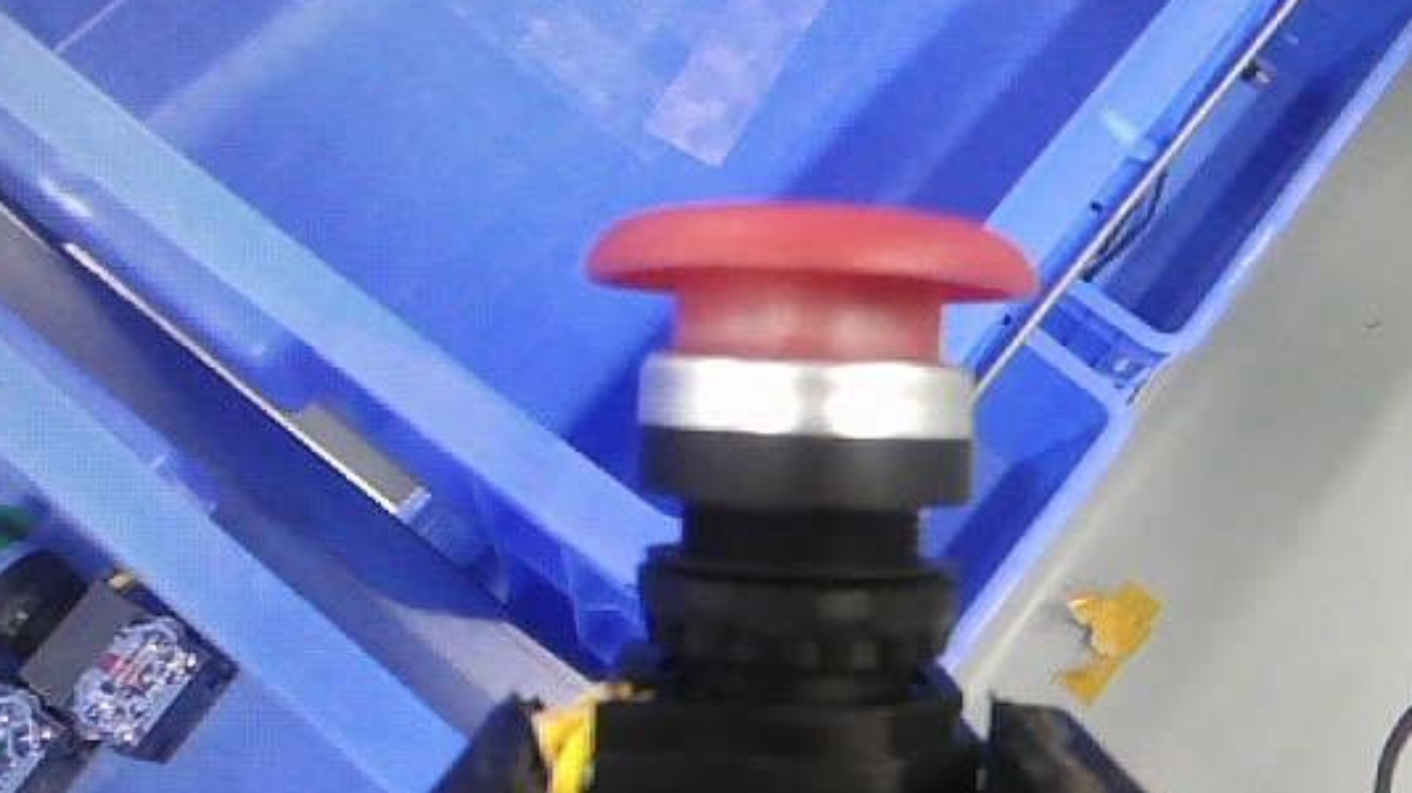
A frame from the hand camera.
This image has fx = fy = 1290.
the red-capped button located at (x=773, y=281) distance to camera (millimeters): 107
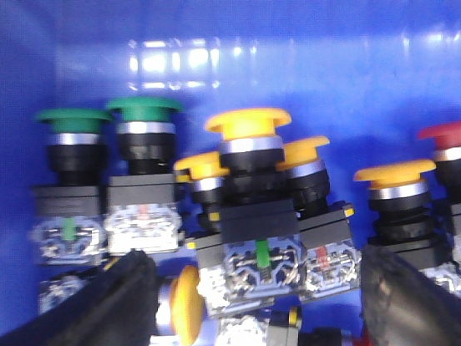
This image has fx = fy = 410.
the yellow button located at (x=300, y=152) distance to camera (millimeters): 193
